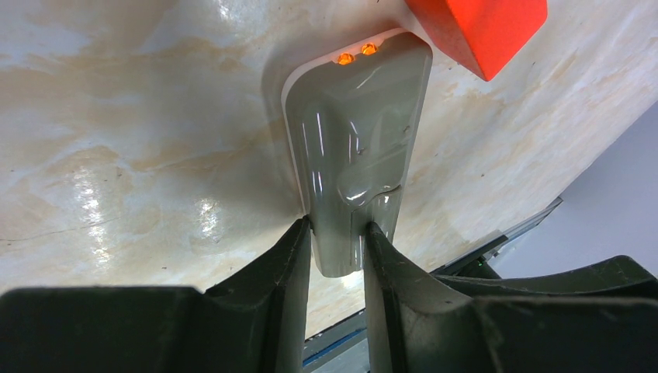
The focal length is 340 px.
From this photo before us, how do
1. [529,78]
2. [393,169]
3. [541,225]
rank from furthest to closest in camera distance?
1. [541,225]
2. [529,78]
3. [393,169]

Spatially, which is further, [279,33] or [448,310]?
[279,33]

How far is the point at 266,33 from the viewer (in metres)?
0.083

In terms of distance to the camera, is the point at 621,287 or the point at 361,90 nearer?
the point at 361,90

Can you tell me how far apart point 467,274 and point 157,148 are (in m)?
0.496

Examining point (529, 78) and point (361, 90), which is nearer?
point (361, 90)

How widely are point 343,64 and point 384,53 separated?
1.2 centimetres

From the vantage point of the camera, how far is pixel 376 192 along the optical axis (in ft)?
0.420

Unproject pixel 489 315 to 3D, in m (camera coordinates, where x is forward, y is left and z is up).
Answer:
(0.033, -0.015, -0.013)

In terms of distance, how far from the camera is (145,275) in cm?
12.3

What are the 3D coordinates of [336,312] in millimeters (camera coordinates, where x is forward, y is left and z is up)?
(313, -2, -118)

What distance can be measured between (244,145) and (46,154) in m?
0.048

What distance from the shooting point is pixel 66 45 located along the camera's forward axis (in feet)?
0.205

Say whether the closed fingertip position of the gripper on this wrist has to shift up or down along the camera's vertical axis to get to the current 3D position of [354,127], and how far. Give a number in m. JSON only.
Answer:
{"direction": "up", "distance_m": 0.037}

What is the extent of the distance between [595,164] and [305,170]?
2.310 feet

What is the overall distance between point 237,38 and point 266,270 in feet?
0.192

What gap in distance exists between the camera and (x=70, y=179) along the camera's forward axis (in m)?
0.081

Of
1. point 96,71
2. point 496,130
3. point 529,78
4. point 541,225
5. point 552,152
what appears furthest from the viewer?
point 541,225

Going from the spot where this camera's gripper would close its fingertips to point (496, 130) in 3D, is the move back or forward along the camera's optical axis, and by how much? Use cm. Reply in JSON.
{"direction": "forward", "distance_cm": 6.6}

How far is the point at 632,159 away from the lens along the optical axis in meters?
0.568

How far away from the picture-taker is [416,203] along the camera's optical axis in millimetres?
226

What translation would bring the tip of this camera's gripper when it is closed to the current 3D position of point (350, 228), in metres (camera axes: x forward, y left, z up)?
(-0.009, -0.007, 0.002)

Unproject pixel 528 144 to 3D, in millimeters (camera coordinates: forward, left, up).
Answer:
(279, -163, 35)

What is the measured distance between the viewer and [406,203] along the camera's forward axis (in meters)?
0.218

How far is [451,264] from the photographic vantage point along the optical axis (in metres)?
0.472

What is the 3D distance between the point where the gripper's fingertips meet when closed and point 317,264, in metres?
0.032

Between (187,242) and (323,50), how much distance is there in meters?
0.083
